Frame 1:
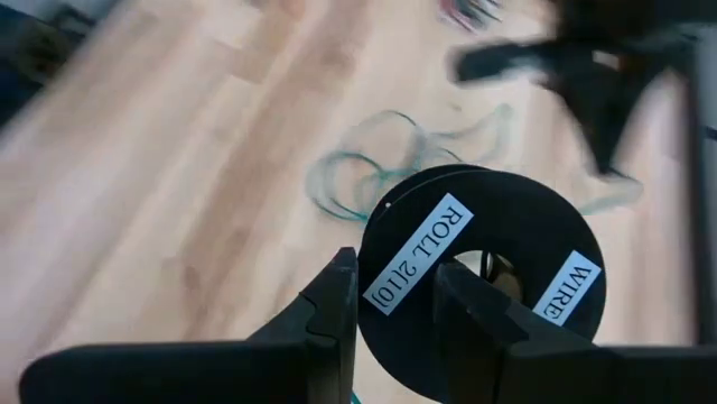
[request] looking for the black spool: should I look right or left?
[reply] Right
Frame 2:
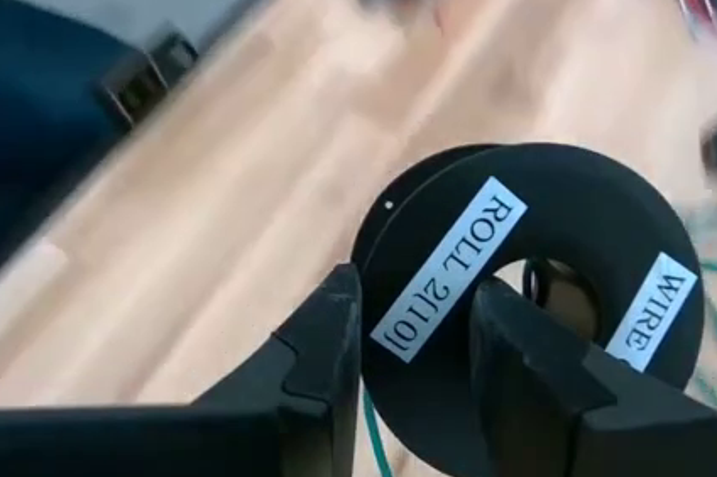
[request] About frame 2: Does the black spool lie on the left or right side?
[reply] Right
